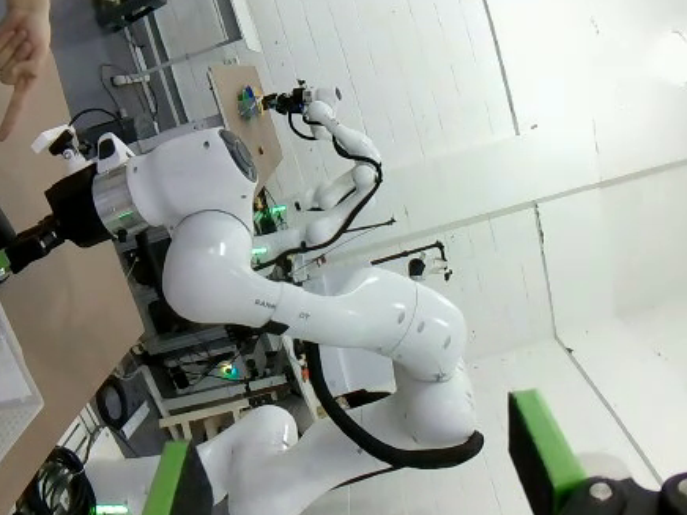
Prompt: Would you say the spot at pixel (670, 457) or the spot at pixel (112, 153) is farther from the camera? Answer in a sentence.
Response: The spot at pixel (670, 457) is the more distant one.

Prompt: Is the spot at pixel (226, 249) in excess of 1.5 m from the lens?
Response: no

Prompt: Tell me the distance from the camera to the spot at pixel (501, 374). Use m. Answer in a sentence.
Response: The spot at pixel (501, 374) sits about 4.60 m away.

